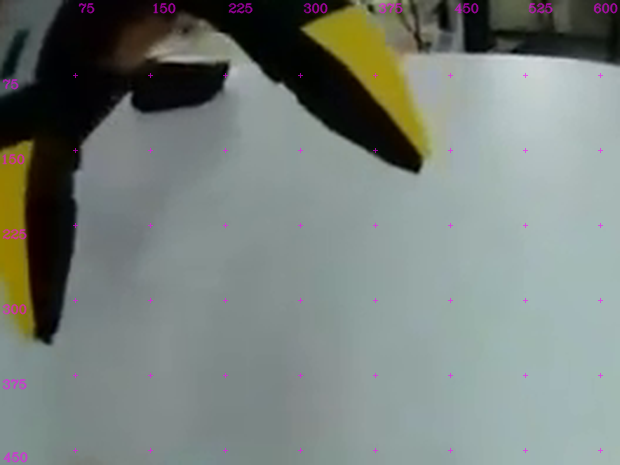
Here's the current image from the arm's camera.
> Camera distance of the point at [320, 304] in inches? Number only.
8.6
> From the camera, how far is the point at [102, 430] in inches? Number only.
7.5
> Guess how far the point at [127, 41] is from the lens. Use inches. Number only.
7.1
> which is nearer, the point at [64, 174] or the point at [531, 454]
point at [64, 174]
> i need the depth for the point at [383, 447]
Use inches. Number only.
6.3
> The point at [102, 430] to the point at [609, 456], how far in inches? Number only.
8.1
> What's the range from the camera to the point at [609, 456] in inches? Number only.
5.3
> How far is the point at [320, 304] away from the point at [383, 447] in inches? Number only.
2.9
